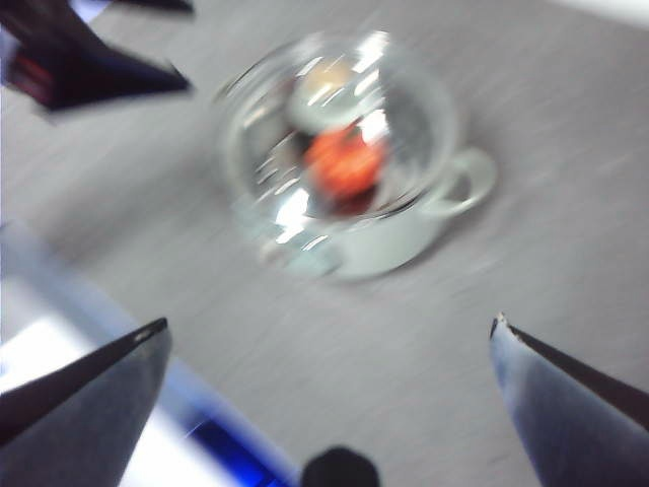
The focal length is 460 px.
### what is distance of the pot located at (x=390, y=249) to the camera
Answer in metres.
0.450 metres, roughly.

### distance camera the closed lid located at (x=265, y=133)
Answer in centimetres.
The depth is 53.6 centimetres.

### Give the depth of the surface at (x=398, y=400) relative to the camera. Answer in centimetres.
Roughly 45.5 centimetres from the viewpoint.

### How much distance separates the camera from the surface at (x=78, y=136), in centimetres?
About 67.6 centimetres.

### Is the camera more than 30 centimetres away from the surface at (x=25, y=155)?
Yep.

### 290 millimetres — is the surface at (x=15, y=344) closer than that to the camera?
Nope.

